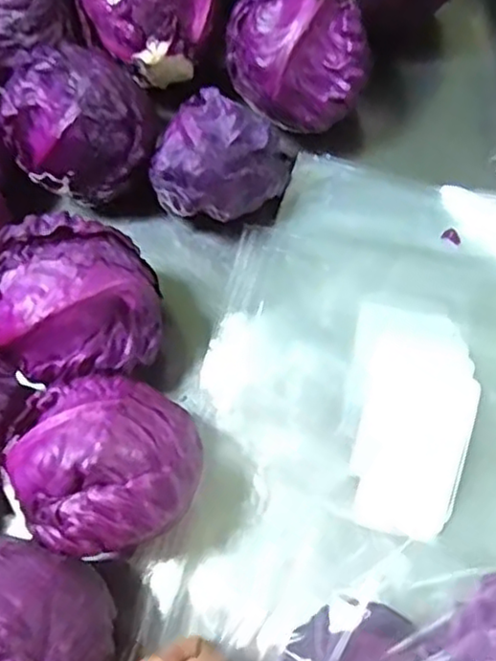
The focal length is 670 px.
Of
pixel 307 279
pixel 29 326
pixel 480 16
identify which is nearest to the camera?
pixel 29 326

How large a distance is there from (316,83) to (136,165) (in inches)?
5.64

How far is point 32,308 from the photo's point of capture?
41.5cm

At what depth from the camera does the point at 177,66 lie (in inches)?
20.89

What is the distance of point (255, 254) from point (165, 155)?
93 mm

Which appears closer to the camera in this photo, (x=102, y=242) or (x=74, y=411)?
(x=74, y=411)

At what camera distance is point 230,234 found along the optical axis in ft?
1.743

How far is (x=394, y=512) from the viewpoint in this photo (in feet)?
1.414

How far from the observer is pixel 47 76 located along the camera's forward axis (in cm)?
47.2

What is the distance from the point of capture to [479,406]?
17.19 inches

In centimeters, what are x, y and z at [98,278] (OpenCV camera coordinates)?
(-8.9, -3.0, 42.2)

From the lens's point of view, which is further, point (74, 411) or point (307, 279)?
point (307, 279)

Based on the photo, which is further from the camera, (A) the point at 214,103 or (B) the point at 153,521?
(A) the point at 214,103

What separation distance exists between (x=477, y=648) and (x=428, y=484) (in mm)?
125

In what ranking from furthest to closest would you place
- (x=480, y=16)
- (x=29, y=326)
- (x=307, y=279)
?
(x=480, y=16) → (x=307, y=279) → (x=29, y=326)

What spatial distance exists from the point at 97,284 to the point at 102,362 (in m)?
0.049

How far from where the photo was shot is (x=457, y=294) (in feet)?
1.554

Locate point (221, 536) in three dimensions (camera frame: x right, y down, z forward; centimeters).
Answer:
(-1.7, 13.7, 44.2)

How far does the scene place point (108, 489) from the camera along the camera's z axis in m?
0.371

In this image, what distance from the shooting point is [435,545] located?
42.2 cm

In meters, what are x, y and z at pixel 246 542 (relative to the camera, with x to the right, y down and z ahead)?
(-0.001, 0.141, 0.438)

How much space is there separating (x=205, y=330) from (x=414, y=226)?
0.575ft

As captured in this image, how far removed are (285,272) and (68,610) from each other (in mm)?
257
